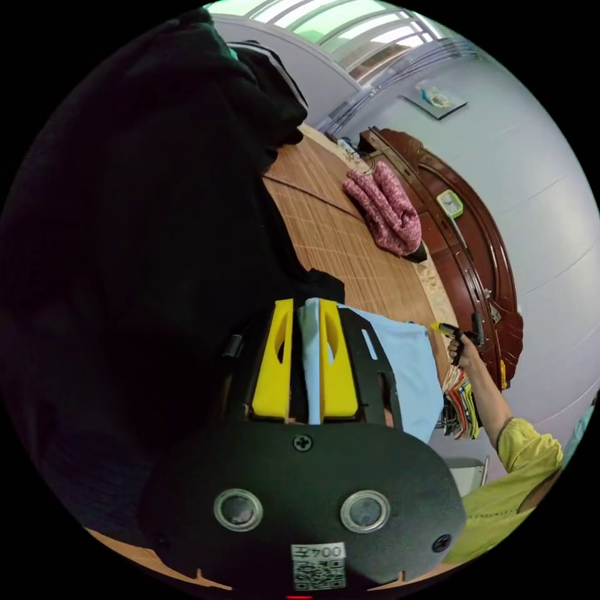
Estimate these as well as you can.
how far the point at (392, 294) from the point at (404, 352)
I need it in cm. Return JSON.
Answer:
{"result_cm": 18.5}
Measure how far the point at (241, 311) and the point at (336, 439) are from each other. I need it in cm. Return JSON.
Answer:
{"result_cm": 13.7}
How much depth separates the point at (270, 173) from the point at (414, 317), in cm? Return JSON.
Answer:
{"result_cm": 24.8}
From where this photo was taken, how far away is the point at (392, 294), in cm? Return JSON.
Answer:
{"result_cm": 50.1}
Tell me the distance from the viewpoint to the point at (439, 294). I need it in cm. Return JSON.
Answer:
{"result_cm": 85.7}
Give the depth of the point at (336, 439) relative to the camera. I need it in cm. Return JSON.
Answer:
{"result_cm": 4.6}
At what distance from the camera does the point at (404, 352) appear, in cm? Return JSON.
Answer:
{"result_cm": 39.9}
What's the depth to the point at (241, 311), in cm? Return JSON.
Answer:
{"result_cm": 16.0}
